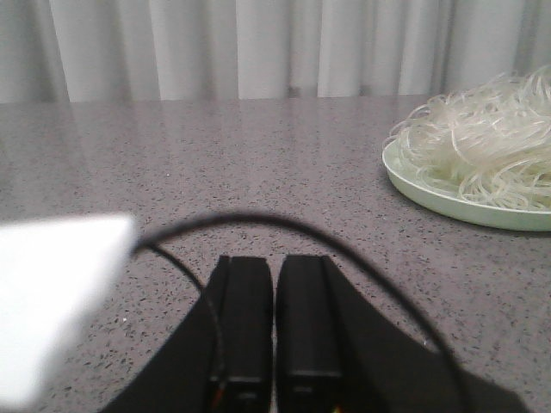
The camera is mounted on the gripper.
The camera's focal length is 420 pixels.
larger camera distance the plate seen at (x=448, y=202) or the spot at (x=94, y=84)	the spot at (x=94, y=84)
Euclidean the spot at (x=161, y=89)–the spot at (x=10, y=95)	26 cm
the spot at (x=510, y=196)/the spot at (x=81, y=83) farther from lens	the spot at (x=81, y=83)
less depth (the spot at (x=264, y=325) vs the spot at (x=161, y=89))	the spot at (x=264, y=325)
the spot at (x=310, y=86) distance to camera	73 cm
distance from camera to the spot at (x=10, y=95)	72 cm
